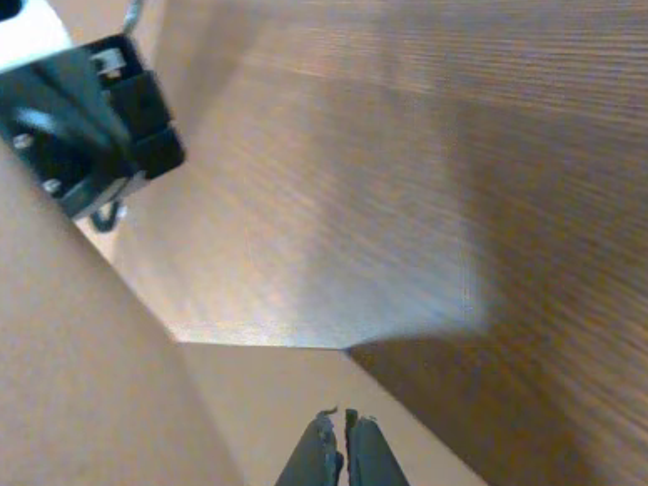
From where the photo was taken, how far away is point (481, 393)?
0.731ft

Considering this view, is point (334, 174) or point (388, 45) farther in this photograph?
point (334, 174)

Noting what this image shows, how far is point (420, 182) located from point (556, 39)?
0.09 metres

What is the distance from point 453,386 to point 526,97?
0.13 m

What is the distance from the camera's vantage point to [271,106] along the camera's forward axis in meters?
0.46

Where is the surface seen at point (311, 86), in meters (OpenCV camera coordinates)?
(-0.009, -0.115, 0.396)

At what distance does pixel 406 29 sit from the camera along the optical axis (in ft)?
1.00

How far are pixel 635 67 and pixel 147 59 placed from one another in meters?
0.86

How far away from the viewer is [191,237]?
23.49 inches

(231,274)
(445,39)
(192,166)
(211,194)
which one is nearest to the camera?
(445,39)

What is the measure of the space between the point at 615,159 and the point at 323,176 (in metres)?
0.21

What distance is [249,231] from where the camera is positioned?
0.46 m

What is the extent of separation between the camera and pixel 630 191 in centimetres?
17.9

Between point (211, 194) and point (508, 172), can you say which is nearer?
point (508, 172)

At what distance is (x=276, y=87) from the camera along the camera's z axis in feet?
1.48

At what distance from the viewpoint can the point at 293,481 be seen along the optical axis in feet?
0.23

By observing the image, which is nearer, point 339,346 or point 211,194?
point 339,346

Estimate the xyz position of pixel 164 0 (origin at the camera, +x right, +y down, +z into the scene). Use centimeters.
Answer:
(-25.7, -39.1, 88.3)

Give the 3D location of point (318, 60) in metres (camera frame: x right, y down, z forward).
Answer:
(-0.004, -0.132, 0.394)

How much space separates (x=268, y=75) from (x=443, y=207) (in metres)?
0.27

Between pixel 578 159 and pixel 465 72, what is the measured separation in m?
0.08

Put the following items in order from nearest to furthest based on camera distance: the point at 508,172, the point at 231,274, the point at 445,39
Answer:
the point at 508,172
the point at 445,39
the point at 231,274

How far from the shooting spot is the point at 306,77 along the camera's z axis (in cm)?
40.6
